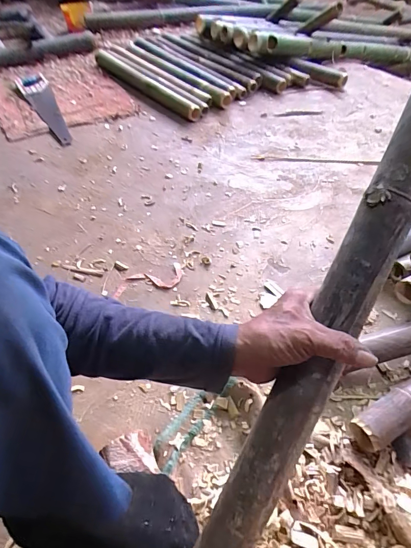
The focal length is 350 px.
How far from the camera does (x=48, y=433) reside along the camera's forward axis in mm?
219

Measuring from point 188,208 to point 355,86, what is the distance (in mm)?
954

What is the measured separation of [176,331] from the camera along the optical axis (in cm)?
35.7

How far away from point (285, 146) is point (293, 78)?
466 millimetres

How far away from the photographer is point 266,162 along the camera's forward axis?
1072mm

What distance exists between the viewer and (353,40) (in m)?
1.617

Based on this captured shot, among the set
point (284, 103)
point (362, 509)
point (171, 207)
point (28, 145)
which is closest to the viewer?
point (362, 509)

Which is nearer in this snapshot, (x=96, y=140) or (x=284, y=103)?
(x=96, y=140)

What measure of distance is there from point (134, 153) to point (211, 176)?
0.262 metres

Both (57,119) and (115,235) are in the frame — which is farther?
(57,119)

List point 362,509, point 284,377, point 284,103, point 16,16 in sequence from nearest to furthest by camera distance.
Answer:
point 284,377 < point 362,509 < point 284,103 < point 16,16

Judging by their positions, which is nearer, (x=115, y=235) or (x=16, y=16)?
(x=115, y=235)

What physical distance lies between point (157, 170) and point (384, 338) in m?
0.752

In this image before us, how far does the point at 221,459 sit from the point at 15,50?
66.72 inches

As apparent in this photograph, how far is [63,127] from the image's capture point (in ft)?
3.766

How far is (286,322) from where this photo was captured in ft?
1.141

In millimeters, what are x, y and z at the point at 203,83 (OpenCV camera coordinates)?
(-7, -733, 1353)

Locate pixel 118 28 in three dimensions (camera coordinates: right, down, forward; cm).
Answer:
(-40.5, -113.7, 162.8)

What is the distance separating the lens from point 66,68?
55.99 inches

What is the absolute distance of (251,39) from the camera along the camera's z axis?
1229 millimetres

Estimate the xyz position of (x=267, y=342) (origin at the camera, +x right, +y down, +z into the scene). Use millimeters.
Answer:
(59, 65, 334)

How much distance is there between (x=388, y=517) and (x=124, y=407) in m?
0.418

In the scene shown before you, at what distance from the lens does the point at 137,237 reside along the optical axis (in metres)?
0.861
